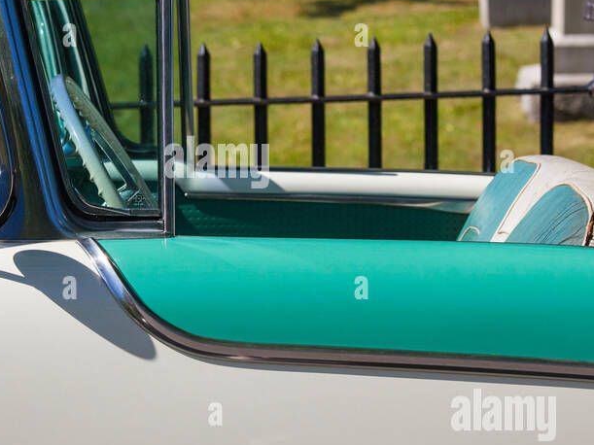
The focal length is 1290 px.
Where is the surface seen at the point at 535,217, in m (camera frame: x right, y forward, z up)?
(0.47, 2.57, 0.01)

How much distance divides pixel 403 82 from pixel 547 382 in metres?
9.90

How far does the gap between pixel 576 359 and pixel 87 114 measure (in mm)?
1070

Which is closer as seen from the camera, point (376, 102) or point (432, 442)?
point (432, 442)

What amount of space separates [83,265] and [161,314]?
0.57 feet

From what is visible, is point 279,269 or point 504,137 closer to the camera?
point 279,269

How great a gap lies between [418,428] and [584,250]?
426 mm

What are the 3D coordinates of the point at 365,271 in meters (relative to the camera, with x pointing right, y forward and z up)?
(0.11, 2.04, -0.08)

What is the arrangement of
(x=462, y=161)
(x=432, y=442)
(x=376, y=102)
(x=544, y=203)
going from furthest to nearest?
(x=462, y=161) → (x=376, y=102) → (x=544, y=203) → (x=432, y=442)

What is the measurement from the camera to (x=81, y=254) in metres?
2.10

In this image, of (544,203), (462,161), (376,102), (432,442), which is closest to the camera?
(432,442)

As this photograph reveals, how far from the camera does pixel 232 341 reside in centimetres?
196

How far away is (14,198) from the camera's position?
2208 millimetres

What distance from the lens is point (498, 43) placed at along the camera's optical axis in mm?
13108

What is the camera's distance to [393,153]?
893 centimetres

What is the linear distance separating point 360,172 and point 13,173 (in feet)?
4.01

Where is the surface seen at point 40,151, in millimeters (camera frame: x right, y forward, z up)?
(-441, 2196, 123)

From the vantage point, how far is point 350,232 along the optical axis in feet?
10.3

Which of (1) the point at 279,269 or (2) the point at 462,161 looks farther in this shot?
(2) the point at 462,161

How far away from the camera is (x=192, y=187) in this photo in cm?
312

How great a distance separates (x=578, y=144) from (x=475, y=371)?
25.0 ft

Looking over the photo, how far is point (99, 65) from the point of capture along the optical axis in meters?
2.87

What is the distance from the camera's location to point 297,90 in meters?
11.2
